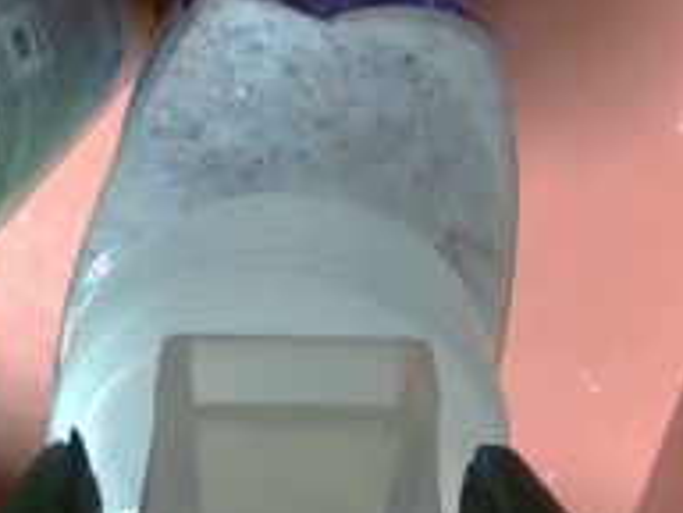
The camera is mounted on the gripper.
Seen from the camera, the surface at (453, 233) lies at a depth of 135mm.
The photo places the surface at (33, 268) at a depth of 252mm.
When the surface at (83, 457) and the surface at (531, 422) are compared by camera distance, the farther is the surface at (531, 422).
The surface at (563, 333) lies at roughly 251mm from the camera.
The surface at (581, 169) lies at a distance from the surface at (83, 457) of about 167mm.
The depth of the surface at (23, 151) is 161mm.
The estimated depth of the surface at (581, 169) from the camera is 238mm.
